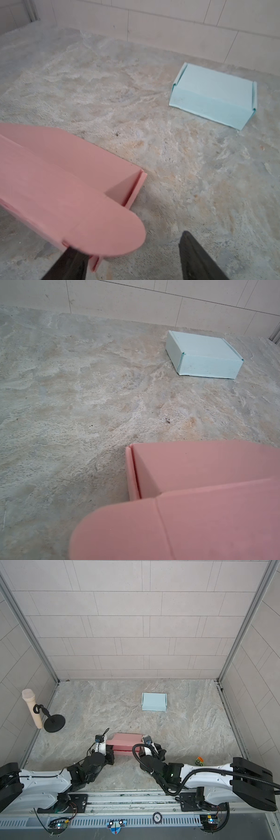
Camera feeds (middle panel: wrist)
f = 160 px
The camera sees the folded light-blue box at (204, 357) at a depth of 33 cm.
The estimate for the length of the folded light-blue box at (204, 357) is 18 cm.
